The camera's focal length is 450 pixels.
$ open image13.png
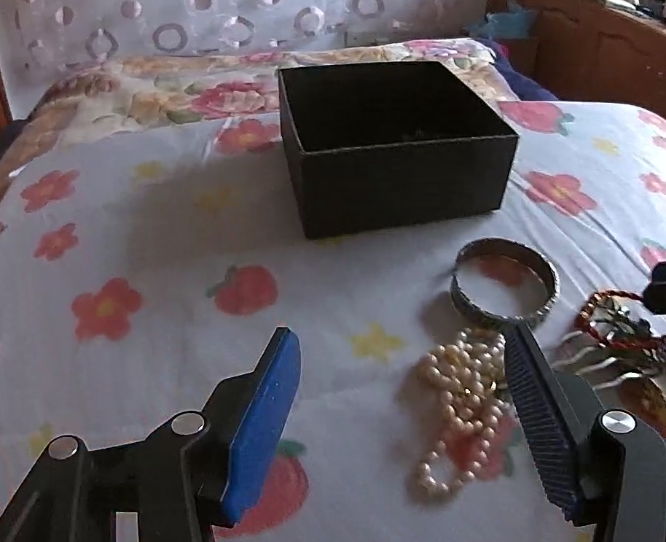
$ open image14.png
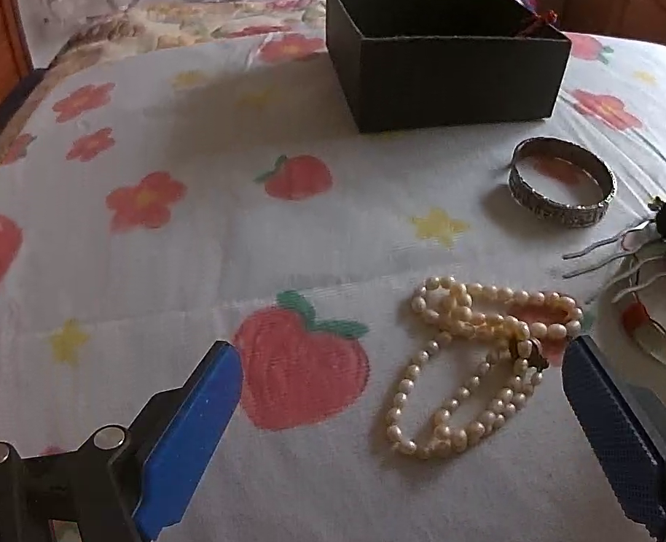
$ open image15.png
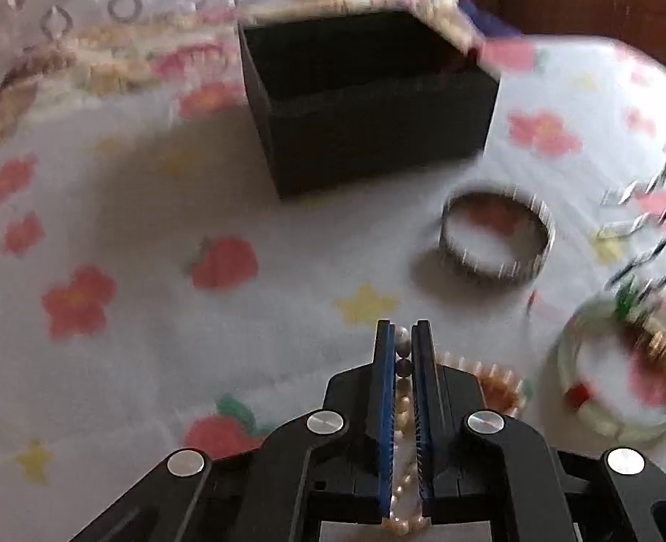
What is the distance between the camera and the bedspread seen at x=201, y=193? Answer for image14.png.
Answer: It's 0.212m away.
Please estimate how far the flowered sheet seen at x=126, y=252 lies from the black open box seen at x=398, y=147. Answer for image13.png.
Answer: They're about 0.170m apart.
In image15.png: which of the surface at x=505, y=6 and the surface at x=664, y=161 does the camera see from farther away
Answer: That's the surface at x=505, y=6.
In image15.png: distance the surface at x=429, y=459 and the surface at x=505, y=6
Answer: My estimate is 2.056m.
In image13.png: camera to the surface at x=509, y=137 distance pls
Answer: That's 0.232m.
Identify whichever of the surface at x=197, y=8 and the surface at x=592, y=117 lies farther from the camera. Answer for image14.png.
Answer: The surface at x=197, y=8.
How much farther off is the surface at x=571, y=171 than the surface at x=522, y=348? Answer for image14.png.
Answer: Roughly 0.075m farther from the camera.
